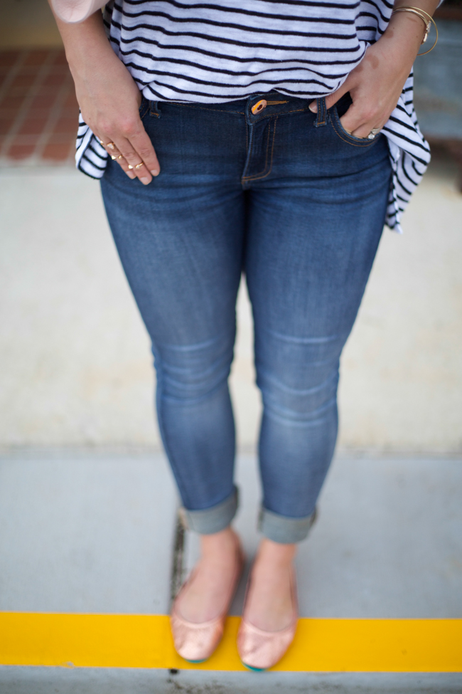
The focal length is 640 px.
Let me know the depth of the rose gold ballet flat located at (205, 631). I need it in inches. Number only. 42.2
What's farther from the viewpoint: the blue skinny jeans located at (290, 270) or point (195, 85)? blue skinny jeans located at (290, 270)
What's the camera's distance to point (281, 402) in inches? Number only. 37.5
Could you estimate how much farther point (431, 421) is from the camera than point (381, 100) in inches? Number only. 29.0
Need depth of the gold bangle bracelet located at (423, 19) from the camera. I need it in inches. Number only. 29.6
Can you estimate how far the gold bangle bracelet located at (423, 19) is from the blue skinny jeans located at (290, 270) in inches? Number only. 13.1
